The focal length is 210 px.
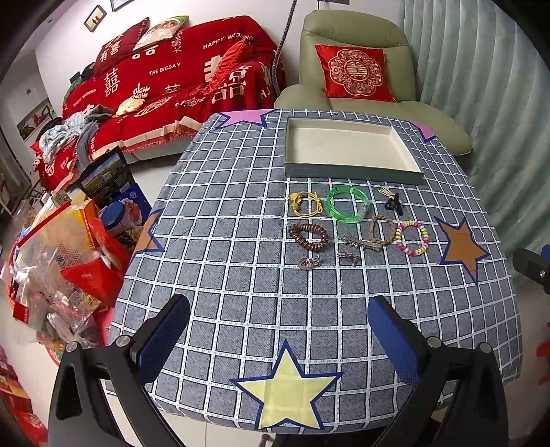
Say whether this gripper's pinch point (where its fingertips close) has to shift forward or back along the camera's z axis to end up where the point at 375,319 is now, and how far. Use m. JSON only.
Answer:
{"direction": "back", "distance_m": 0.040}

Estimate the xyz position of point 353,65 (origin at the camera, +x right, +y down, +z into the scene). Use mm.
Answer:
(436, -969, 867)

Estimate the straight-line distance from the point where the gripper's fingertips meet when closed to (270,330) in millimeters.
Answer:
139

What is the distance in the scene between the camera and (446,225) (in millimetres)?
312

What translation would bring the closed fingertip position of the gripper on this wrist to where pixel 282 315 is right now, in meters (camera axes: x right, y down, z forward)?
(0.007, 0.066, 0.122)

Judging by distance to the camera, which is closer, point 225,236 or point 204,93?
point 225,236

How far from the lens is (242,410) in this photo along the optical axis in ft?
0.608

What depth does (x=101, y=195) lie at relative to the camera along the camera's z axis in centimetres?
51.5

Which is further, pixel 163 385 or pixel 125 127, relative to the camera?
pixel 125 127

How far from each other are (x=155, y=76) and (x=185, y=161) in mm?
1573

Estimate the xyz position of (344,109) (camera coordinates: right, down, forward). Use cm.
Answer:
(31.2, -58.2, 82.4)

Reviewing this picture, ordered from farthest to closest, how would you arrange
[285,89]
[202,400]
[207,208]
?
[285,89], [207,208], [202,400]

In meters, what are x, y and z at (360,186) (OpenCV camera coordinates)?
(0.157, -0.091, 0.372)

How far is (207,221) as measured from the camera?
34.4 cm

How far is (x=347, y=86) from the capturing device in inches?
37.03

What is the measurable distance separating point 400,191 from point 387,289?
0.697 ft

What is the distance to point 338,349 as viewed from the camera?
0.223 metres

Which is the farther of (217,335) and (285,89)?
(285,89)

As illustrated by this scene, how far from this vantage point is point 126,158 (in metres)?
1.248

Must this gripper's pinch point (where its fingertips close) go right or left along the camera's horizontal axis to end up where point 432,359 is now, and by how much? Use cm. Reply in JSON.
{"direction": "right", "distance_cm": 5.6}

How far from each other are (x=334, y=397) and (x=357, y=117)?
691 mm

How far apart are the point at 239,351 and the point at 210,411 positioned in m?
0.093

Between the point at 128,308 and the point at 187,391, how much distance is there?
0.520 feet

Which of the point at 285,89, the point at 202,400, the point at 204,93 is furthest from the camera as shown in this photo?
the point at 204,93

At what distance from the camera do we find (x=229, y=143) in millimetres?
483

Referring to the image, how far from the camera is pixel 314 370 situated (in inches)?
8.30

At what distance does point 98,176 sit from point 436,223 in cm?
90.6
